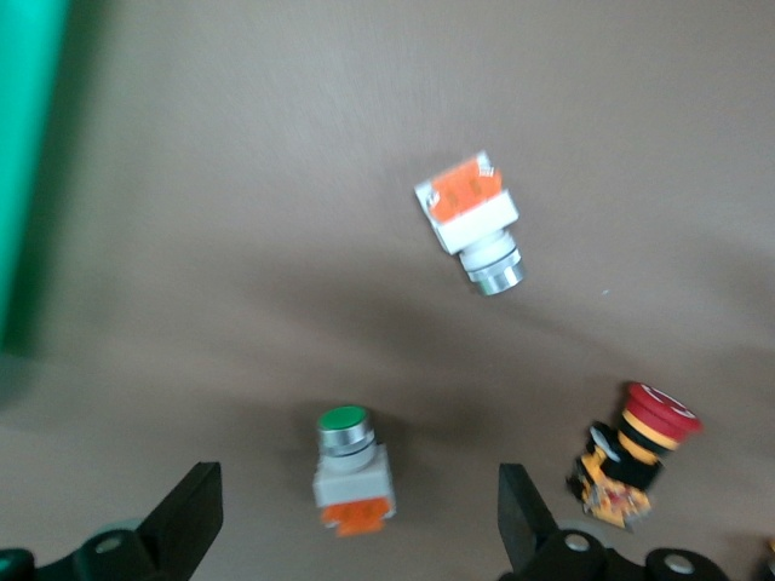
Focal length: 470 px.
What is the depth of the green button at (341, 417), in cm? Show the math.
Actual span ≈ 2.5 cm
Endpoints: (321, 417), (366, 417)
Span in pixels = 366 - 321 = 45 px
Distance from the camera = focal length · actual span / span in pixels = 470 · 2.5 / 45 = 26.1 cm
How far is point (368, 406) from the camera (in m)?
0.26
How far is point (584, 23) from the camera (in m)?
0.23
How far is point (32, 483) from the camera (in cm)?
26.4
